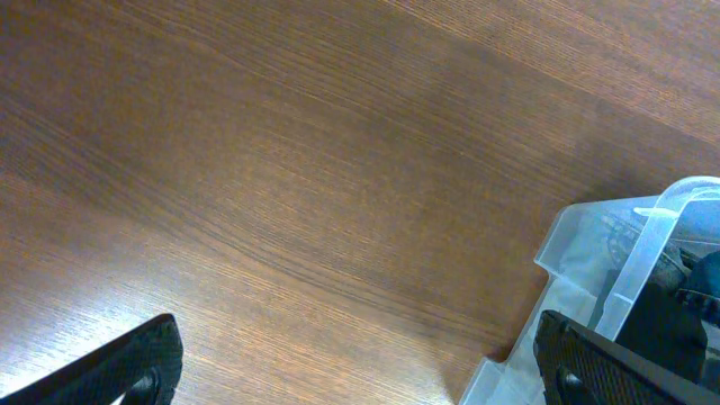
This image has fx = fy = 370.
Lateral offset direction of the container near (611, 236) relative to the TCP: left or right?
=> Right
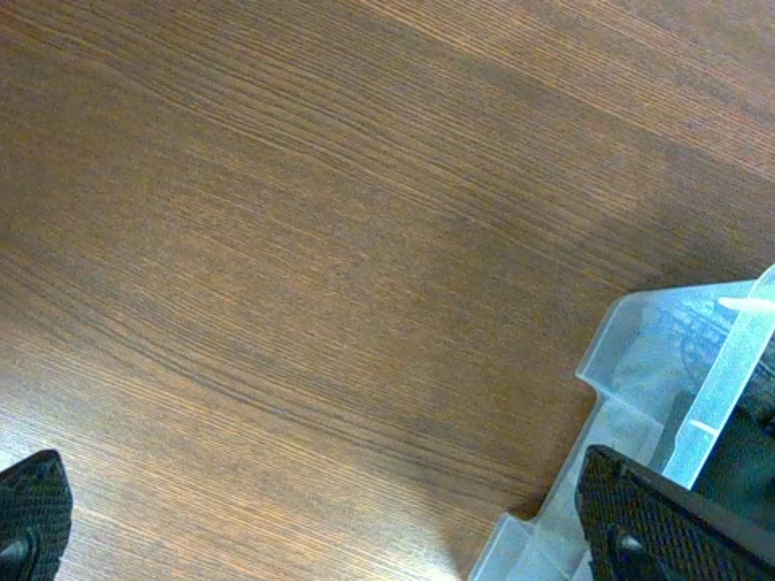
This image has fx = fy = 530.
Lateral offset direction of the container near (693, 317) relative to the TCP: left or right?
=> Right
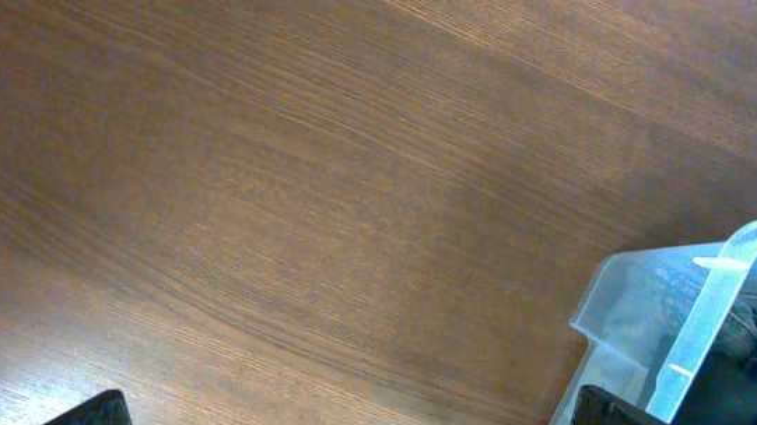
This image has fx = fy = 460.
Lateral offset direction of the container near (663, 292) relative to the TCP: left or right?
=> Right
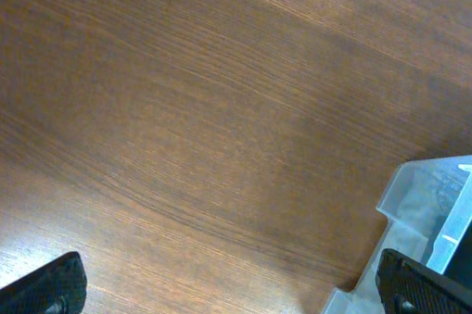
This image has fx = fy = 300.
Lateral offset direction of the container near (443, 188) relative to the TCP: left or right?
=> Right
